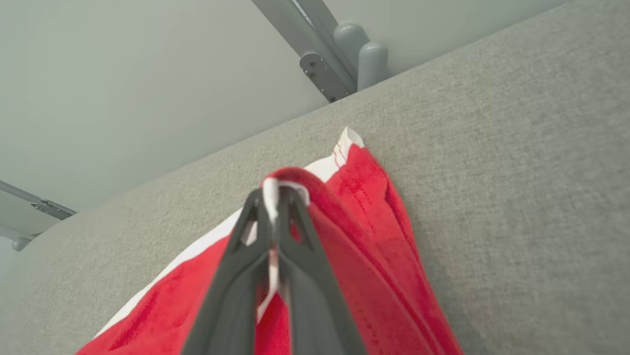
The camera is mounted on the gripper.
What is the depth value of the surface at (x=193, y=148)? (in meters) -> 0.721 meters or so.
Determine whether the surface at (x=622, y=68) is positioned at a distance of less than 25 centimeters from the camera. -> Yep.
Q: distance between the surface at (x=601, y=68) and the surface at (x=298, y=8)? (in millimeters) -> ~367 millimeters
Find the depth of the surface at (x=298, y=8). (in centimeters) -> 46.9 centimeters or so.
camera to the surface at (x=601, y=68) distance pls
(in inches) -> Looks like 7.2 inches.
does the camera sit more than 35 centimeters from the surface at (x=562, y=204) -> Nope.
